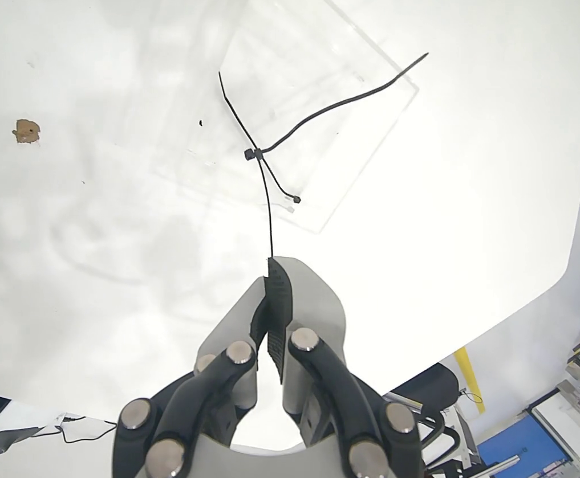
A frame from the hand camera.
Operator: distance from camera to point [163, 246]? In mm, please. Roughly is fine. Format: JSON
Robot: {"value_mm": 197}
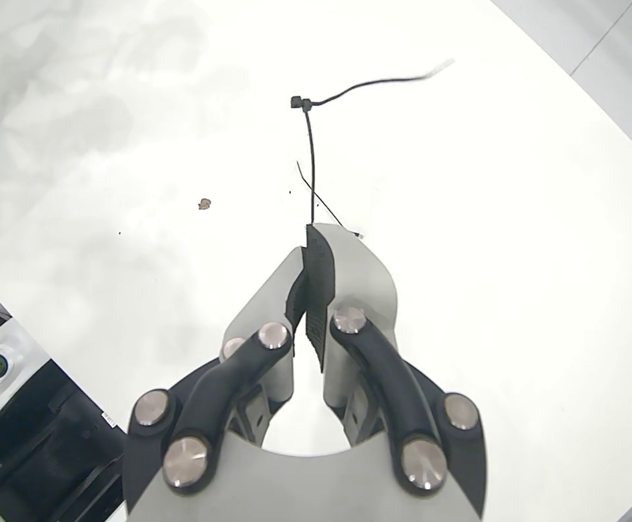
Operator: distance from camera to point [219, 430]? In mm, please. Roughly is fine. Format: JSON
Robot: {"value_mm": 68}
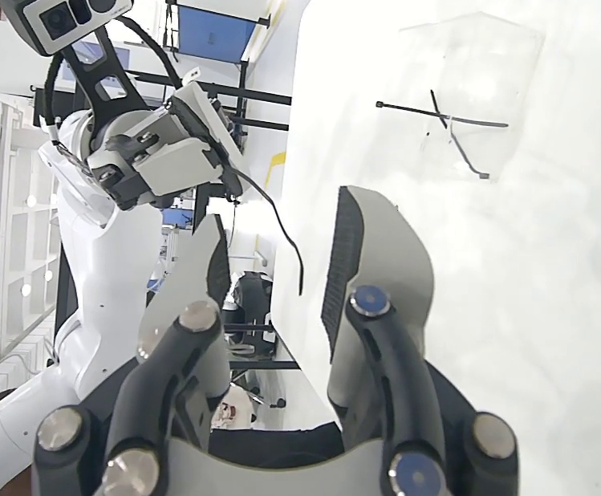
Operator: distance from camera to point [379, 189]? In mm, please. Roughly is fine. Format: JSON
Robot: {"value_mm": 390}
